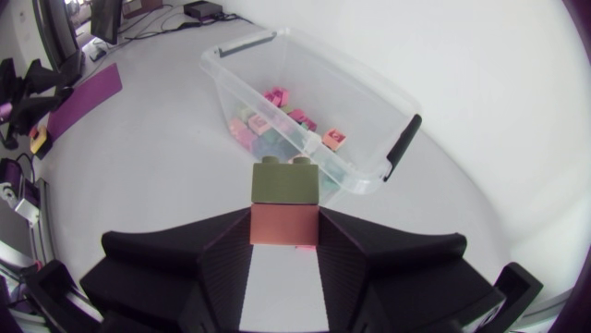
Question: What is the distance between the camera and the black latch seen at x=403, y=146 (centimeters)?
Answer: 19.3

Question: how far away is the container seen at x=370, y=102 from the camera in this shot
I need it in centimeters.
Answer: 29.9

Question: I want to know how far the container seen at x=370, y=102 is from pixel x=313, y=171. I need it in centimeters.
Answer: 25.3

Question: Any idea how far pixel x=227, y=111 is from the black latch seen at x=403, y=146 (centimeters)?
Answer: 26.1

